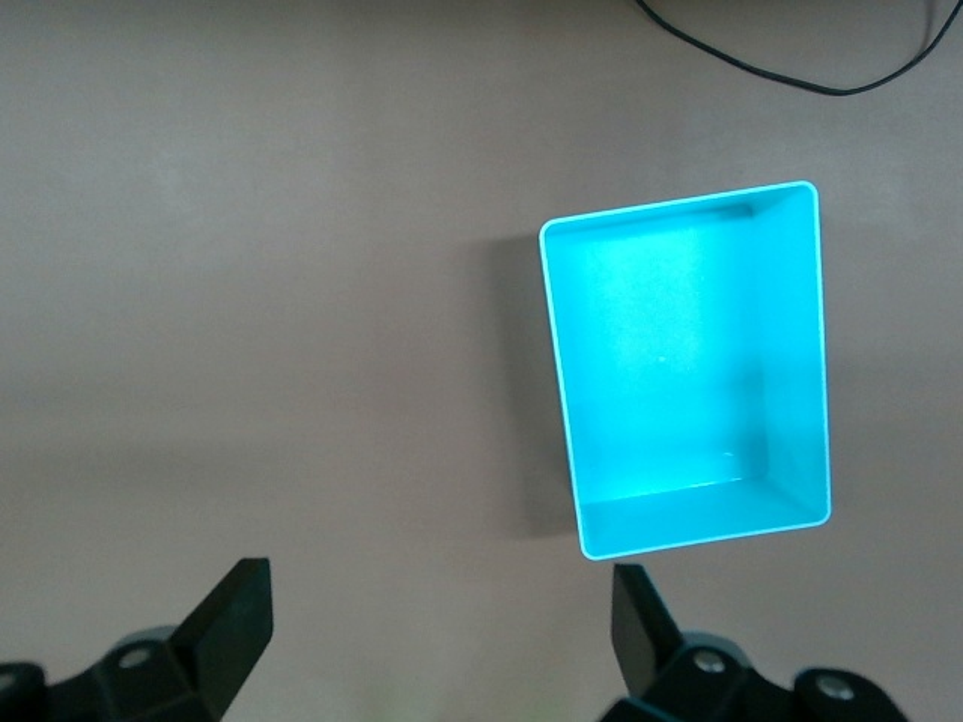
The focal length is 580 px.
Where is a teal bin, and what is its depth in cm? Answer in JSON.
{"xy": [686, 301], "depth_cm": 60.9}
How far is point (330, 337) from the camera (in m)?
0.615
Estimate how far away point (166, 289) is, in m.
0.605
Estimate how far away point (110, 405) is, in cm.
62.5
